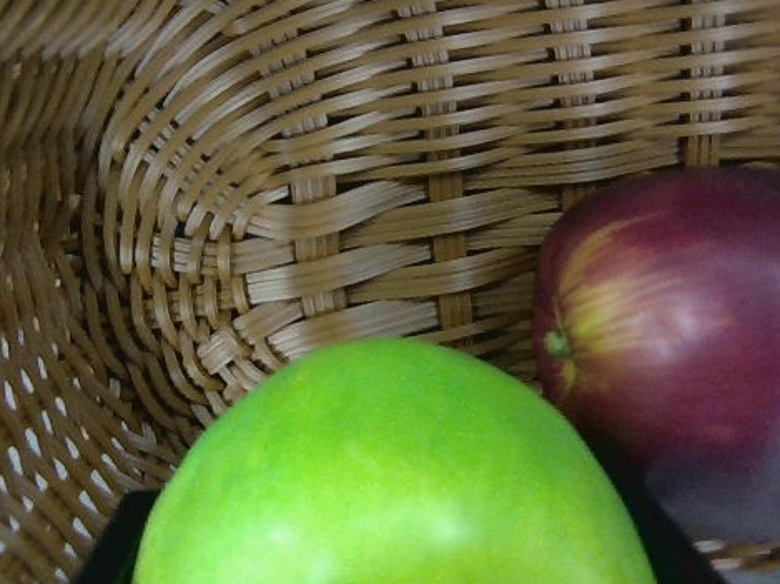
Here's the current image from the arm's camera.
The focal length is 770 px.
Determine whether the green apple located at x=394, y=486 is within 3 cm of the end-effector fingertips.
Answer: No
